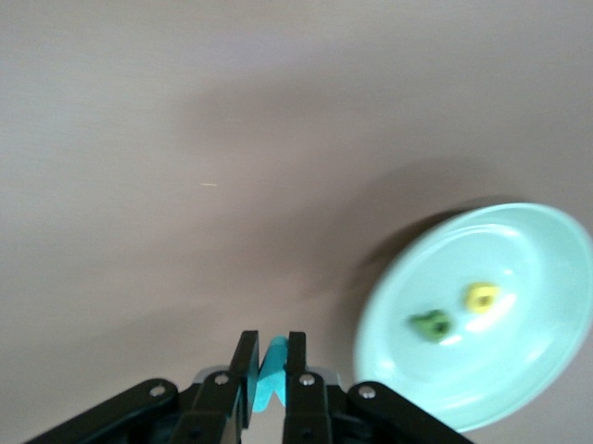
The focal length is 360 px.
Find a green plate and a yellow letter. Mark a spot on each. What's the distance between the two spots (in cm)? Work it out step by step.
Green plate: pixel (519, 370), depth: about 30.8 cm
Yellow letter: pixel (481, 295), depth: about 27.8 cm
Gap in the image plane: about 8.6 cm
Depth gap = 30.8 - 27.8 = 3.0 cm
Straight-line distance = sqrt(gap in the image plane^2 + depth gap^2) = sqrt(8.6^2 + 3.0^2) = 9.1 cm
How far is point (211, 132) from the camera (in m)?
0.206
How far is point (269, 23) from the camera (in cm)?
19.4
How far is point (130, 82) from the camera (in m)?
0.189
